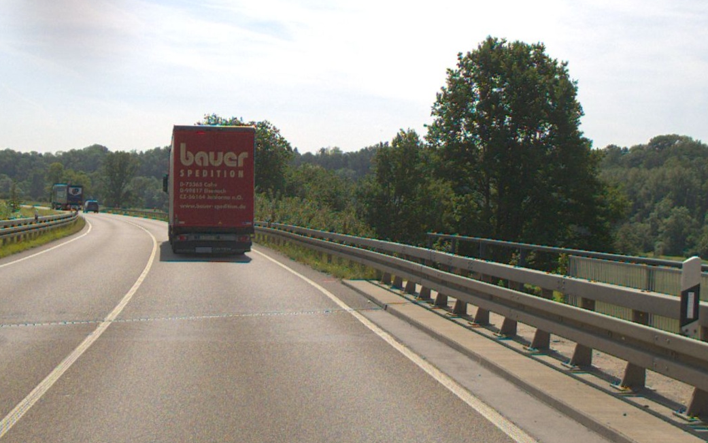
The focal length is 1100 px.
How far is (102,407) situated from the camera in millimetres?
8439

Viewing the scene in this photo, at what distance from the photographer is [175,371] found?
10348 mm

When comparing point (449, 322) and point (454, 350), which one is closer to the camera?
point (454, 350)

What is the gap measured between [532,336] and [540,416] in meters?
4.89

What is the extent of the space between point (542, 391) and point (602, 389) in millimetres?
522

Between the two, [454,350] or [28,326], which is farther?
[28,326]

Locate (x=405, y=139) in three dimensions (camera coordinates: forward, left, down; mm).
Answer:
(78252, -3551, -5554)

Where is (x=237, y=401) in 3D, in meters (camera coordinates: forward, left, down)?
(8.77, 0.94, 1.37)

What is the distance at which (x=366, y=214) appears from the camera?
256 ft

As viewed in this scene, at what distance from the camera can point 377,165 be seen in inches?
3119

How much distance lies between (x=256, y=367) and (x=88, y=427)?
3.32m

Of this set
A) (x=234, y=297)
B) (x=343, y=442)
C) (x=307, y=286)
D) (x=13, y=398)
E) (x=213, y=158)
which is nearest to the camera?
(x=343, y=442)

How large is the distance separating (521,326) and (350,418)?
664 centimetres

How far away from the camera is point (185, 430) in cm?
767

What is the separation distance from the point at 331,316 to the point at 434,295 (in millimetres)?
3805

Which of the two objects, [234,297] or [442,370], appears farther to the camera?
[234,297]

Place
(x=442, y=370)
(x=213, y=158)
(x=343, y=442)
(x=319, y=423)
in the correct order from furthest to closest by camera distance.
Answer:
(x=213, y=158) > (x=442, y=370) > (x=319, y=423) > (x=343, y=442)

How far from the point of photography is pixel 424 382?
10.0m

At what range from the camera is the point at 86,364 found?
1073 centimetres

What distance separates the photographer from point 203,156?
33101mm

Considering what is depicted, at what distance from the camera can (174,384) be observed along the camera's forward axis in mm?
9607

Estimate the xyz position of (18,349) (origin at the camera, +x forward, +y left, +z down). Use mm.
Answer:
(11803, 3675, 1336)

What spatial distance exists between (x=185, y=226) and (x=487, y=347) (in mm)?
21988
